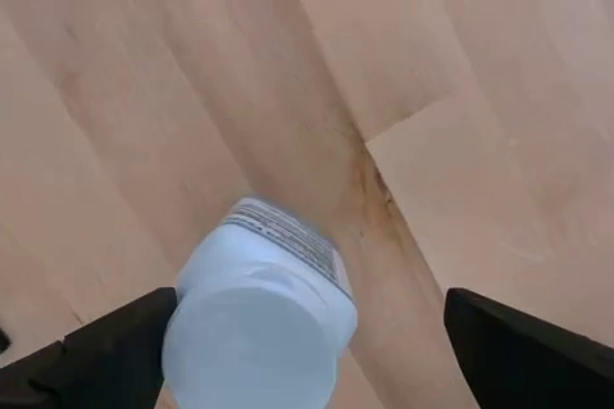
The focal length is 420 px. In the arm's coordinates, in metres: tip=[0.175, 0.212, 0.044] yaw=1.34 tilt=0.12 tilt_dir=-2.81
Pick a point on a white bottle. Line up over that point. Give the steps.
White bottle: at (263, 321)
Where the gripper would land: (315, 301)
Error right in the picture ≈ -0.012 m
Error up in the picture ≈ 0.006 m (as if seen from straight overhead; perspective puts the point's pixel below the landing spot)
Picture right, in the arm's axes = (cos(yaw), sin(yaw)) = (cos(1.34), sin(1.34)) = (0.229, 0.973)
Picture up, in the arm's axes = (-sin(yaw), cos(yaw)) = (-0.973, 0.229)
Move = error right × picture right + error up × picture up = -0.012 × (0.229, 0.973) + 0.006 × (-0.973, 0.229) = (-0.009, -0.010) m
New position = tip + move = (0.175, 0.212) + (-0.009, -0.010) = (0.166, 0.202) m
Distance to move = √((-0.009)² + (-0.010)²) = 0.013 m
Lined up before moving (within 0.02 m)? 0.013 < 0.02, so yes
